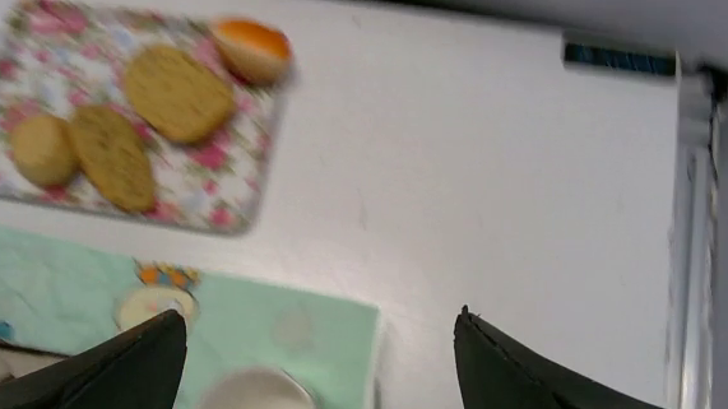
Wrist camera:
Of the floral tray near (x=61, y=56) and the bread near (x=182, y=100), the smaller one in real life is the bread.
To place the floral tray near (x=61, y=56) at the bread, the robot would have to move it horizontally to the right in the image.
